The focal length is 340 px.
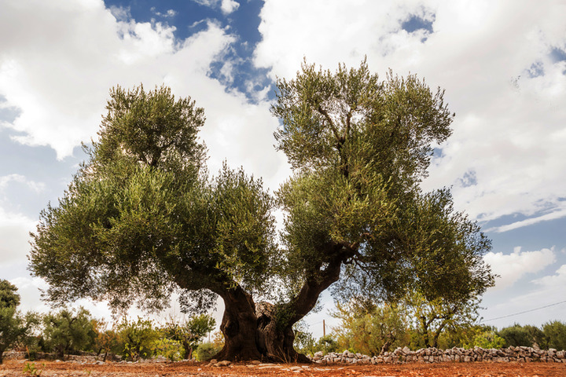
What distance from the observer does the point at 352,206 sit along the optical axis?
15367 millimetres

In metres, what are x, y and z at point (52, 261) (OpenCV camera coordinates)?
(-11.50, 3.66, 17.12)

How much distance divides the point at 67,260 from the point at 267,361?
1110 cm

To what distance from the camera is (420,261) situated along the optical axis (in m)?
16.0

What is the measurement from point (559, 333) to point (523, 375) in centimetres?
3696

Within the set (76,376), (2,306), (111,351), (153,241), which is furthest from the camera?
(111,351)

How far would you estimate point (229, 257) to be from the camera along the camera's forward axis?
15.6 metres

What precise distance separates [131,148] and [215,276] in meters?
8.87

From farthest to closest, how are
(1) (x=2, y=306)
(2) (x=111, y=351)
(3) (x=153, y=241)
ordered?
(2) (x=111, y=351) > (1) (x=2, y=306) > (3) (x=153, y=241)

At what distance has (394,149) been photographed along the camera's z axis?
768 inches

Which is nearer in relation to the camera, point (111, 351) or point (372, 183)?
point (372, 183)

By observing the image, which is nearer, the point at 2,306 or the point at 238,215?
the point at 238,215

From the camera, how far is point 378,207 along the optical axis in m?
15.5

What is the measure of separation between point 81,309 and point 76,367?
740 inches

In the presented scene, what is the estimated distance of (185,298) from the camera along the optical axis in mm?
19766

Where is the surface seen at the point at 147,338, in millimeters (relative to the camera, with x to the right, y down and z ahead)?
(-12664, 14058, 32094)

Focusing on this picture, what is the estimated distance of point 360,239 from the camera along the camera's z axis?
55.2 feet

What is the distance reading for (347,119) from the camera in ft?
62.6

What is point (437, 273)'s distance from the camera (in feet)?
53.8

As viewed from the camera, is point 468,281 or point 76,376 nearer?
point 76,376

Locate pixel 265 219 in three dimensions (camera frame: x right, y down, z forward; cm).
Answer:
(-87, 153, 1692)

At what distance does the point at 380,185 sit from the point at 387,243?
10.4 ft

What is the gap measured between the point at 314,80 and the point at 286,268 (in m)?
10.3
